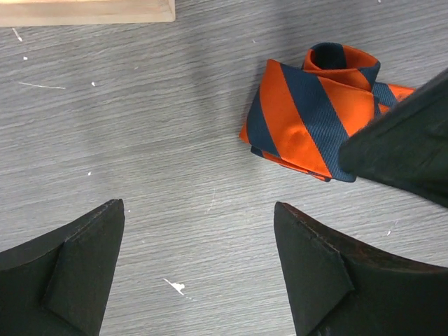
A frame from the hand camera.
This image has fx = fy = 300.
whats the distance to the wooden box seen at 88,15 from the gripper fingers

0.156 m

